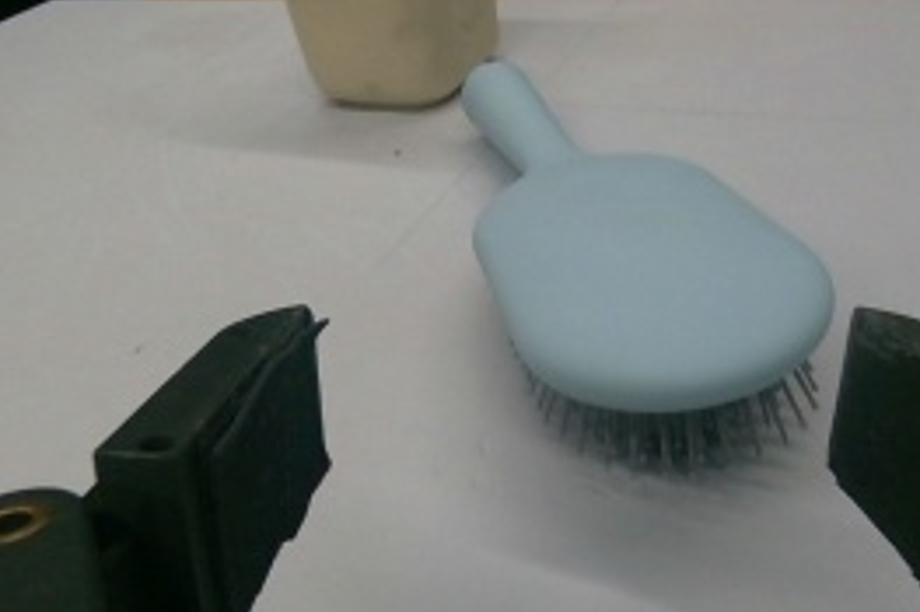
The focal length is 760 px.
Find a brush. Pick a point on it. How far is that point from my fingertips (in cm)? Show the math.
Where the fingertips would meet: pixel (576, 379), depth ~ 11.2 cm
Brush: pixel (662, 295), depth ~ 16.8 cm
Ahead = object depth - fingertip depth = 16.8 - 11.2 = 5.6 cm
Right of the fingertips ~ 2.3 cm
Down from the fingertips ~ -1.5 cm
Total distance = sqrt(ahead**2 + right**2 + down**2) = sqrt(5.6**2 + 2.3**2 + (-1.5)**2) = 6.2 cm
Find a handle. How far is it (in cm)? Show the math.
Pixel: (505, 106)
Opposite edges: (491, 139), (540, 100)
Span in pixels = sqrt((540 - 491)**2 + (139 - 100)**2) = 63 px
True span ~ 2.3 cm
Distance = focal length * true span / span in pixels = 760 * 2.3 / 63 = 27.7 cm
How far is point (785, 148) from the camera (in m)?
0.287
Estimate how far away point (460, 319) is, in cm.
23.5
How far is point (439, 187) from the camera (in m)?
0.302
